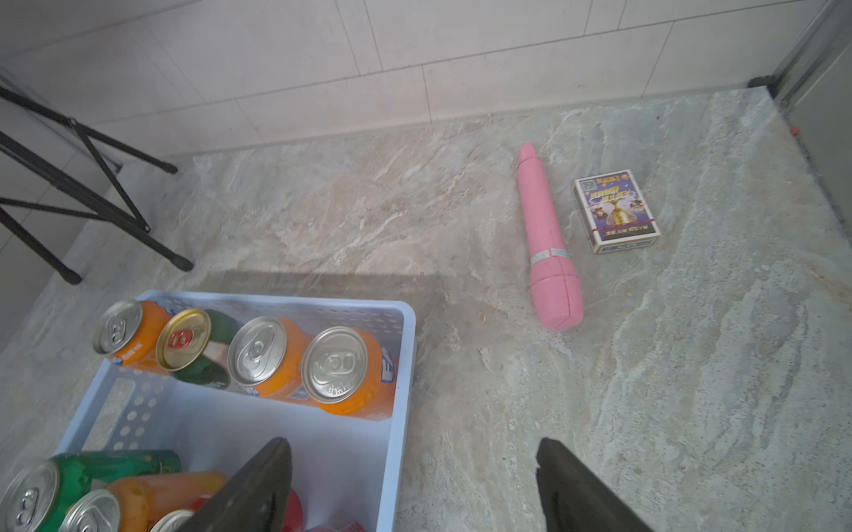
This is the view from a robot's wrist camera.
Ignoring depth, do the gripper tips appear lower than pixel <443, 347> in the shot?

yes

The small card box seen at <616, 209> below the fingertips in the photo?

no

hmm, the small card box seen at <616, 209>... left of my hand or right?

right

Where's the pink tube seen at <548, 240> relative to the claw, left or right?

right

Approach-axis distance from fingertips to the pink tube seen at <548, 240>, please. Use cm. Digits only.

23

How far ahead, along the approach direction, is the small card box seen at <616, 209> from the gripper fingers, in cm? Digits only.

27

